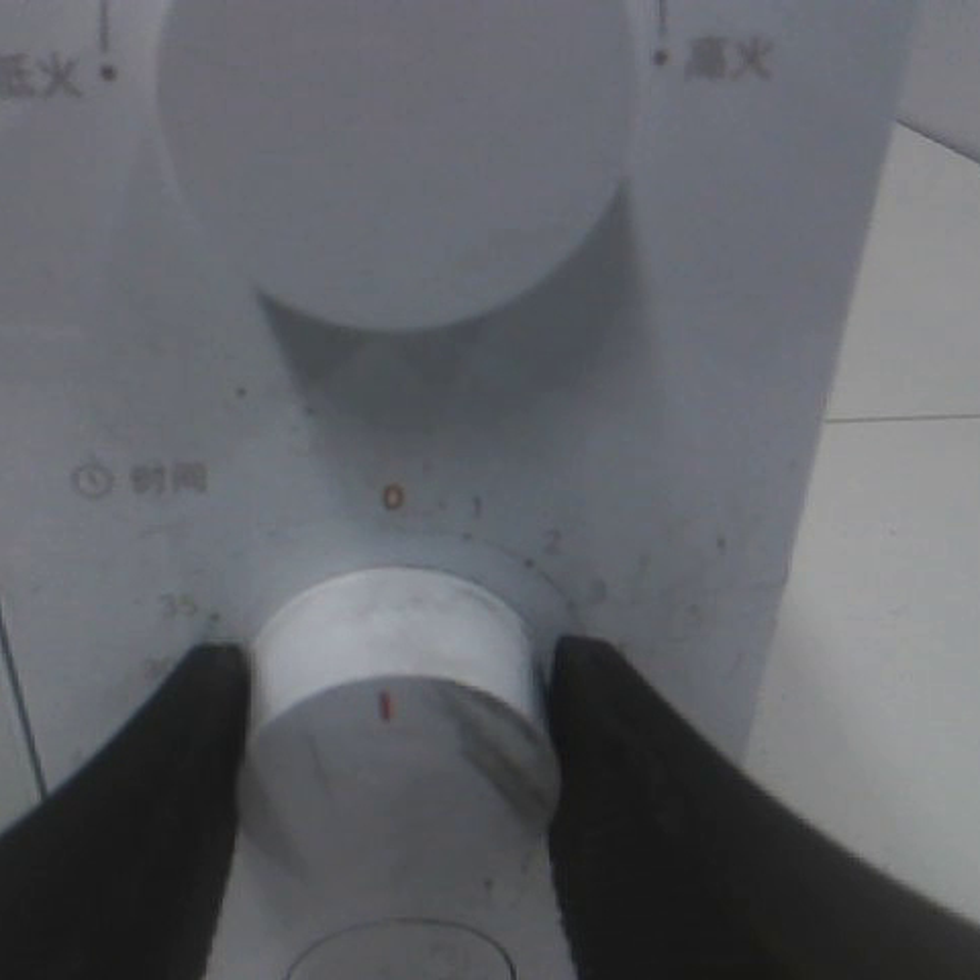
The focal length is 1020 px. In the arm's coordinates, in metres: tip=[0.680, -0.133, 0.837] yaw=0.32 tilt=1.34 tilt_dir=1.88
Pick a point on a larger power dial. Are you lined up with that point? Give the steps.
Larger power dial: at (401, 143)
Where the gripper would land if lowered straight down: (391, 715)
Offset right in the picture ≈ -0.002 m
Offset up in the picture ≈ -0.003 m
Picture right, in the arm's axes = (cos(yaw), sin(yaw)) = (cos(0.32), sin(0.32)) = (0.949, 0.315)
Picture up, in the arm's axes = (-sin(yaw), cos(yaw)) = (-0.315, 0.949)
Move = offset right × picture right + offset up × picture up = -0.002 × (0.949, 0.315) + (-0.003) × (-0.315, 0.949) = (-0.001, -0.003) m
Target = tip + move = (0.680, -0.133) + (-0.001, -0.003) = (0.679, -0.136) m
Distance to move = √((-0.001)² + (-0.003)²) = 0.003 m
Lined up (within 0.02 m)? 0.003 < 0.02, so yes
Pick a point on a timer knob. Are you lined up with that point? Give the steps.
Timer knob: at (390, 715)
Where the gripper would land if lowered straight down: (391, 715)
Offset right in the picture ≈ -0.001 m
Offset up in the picture ≈ -0.009 m
Picture right, in the arm's axes = (cos(yaw), sin(yaw)) = (cos(0.32), sin(0.32)) = (0.949, 0.315)
Picture up, in the arm's axes = (-sin(yaw), cos(yaw)) = (-0.315, 0.949)
Move = offset right × picture right + offset up × picture up = -0.001 × (0.949, 0.315) + (-0.009) × (-0.315, 0.949) = (0.002, -0.009) m
Target = tip + move = (0.680, -0.133) + (0.002, -0.009) = (0.682, -0.142) m
Distance to move = √(0.002² + (-0.009)²) = 0.009 m
Lined up (within 0.02 m)? 0.009 < 0.02, so yes
